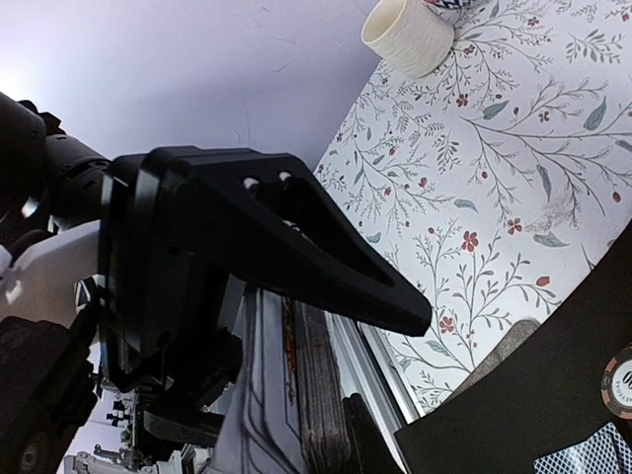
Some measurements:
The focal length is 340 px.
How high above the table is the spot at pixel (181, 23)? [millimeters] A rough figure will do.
314 mm
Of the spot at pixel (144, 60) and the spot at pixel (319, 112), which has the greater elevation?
the spot at pixel (144, 60)
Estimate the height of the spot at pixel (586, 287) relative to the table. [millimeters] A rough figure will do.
0 mm
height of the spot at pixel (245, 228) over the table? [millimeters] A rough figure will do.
227 mm
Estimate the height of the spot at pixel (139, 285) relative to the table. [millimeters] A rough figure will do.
247 mm
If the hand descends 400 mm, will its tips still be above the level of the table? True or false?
false
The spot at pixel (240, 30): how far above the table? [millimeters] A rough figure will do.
217 mm
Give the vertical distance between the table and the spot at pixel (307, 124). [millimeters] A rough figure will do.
27 mm
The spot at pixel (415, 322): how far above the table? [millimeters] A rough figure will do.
179 mm
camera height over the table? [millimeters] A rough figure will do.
252 mm
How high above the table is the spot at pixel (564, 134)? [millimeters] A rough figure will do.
0 mm
